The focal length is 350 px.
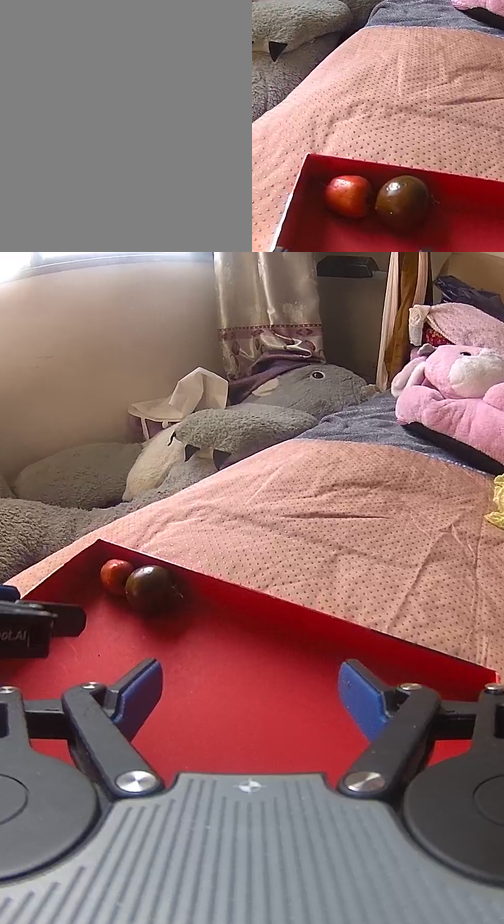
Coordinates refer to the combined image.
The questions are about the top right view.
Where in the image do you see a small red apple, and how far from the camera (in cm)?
(348, 194), 22.6 cm

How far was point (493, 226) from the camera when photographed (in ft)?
0.820

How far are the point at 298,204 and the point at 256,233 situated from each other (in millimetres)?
43

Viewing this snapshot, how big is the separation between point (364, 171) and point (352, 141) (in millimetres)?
71

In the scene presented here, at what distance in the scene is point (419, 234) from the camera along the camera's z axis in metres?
0.236

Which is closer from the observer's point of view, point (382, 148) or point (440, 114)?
point (382, 148)

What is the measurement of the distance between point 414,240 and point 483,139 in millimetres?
159

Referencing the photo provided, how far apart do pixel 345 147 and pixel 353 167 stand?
0.063 metres

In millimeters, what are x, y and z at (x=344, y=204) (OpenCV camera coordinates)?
(-22, 52, 226)

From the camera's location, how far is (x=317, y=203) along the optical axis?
0.793 feet

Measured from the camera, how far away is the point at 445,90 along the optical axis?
0.400m

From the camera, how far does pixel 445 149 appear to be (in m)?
0.321

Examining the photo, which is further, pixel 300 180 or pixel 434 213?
pixel 434 213

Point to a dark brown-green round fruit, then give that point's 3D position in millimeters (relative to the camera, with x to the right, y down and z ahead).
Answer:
(403, 201), at (17, 49, 222)

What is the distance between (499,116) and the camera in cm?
38.6

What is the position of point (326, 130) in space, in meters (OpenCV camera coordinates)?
(-0.049, 0.003, 0.326)

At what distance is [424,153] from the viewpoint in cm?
31.0

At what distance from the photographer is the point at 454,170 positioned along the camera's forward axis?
0.299 metres

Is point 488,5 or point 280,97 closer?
point 488,5
